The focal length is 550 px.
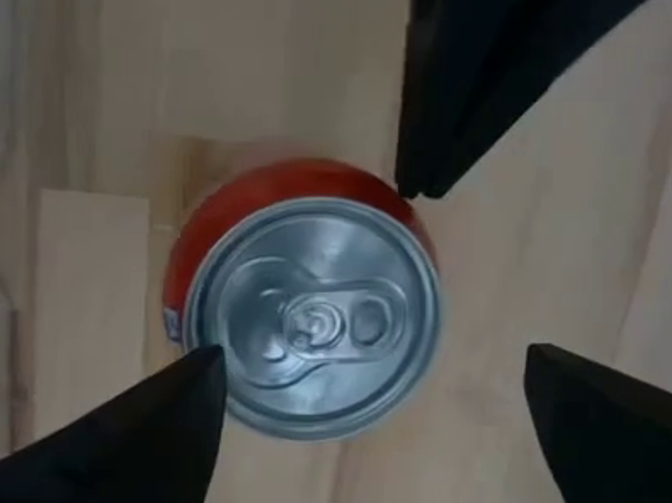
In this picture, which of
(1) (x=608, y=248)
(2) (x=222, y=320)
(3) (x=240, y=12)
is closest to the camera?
(2) (x=222, y=320)

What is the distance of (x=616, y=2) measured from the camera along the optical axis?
104mm

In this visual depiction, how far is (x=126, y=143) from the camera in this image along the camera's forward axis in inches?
8.35

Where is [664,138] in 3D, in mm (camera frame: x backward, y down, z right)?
(-258, -52, 151)

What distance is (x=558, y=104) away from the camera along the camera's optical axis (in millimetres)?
244

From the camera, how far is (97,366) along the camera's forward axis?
0.229 m

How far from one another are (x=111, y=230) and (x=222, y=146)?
0.055 metres

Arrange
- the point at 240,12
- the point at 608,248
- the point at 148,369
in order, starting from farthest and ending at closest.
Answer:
1. the point at 608,248
2. the point at 148,369
3. the point at 240,12

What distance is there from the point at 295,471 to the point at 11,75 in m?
0.206

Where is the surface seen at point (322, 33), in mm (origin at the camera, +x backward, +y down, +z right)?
(-218, -85, -6)

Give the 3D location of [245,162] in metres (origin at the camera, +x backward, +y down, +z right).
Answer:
(-0.223, -0.036, -0.036)

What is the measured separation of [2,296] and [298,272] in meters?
0.163

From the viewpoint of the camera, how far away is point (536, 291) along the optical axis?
26.3 centimetres

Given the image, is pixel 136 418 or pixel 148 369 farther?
pixel 148 369

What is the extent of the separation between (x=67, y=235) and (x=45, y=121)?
0.143 feet

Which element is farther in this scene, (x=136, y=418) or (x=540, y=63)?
(x=540, y=63)

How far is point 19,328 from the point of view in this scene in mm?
219

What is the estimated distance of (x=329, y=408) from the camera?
12.0 cm

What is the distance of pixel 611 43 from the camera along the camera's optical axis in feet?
0.796

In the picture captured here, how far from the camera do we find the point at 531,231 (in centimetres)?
25.6

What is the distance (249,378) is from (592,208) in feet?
0.670

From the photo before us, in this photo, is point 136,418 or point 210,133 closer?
point 136,418
